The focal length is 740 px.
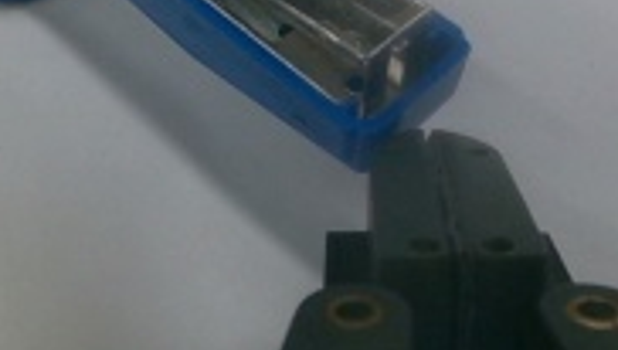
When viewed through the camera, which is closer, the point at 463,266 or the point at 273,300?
the point at 463,266

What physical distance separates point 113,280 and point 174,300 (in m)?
0.011

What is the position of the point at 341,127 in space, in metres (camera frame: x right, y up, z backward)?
(0.004, 0.006, -0.093)

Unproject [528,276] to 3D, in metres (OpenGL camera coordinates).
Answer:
(0.023, -0.011, -0.075)

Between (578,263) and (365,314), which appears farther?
(578,263)

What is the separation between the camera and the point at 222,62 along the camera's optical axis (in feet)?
0.384

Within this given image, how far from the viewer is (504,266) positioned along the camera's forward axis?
0.246 ft

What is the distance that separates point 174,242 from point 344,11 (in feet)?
0.161

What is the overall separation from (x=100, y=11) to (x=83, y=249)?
0.171 ft

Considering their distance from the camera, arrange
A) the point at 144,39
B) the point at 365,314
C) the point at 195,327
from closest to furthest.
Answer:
1. the point at 365,314
2. the point at 195,327
3. the point at 144,39

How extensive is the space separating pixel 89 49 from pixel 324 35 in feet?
0.202

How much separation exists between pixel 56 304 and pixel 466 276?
2.88 inches

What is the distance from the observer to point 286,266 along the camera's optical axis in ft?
0.408

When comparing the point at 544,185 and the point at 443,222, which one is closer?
the point at 443,222

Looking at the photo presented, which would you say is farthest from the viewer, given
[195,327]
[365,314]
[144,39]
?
[144,39]

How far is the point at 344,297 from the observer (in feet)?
0.233

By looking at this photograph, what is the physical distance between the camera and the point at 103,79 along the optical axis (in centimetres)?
14.3

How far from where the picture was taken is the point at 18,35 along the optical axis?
5.80 inches

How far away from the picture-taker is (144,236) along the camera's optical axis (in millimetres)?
127

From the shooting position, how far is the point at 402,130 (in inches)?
3.57

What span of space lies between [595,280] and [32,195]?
9.8 cm

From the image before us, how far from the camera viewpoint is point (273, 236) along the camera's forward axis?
0.127m

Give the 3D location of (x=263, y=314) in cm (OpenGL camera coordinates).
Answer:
(-0.7, -2.2, -12.1)
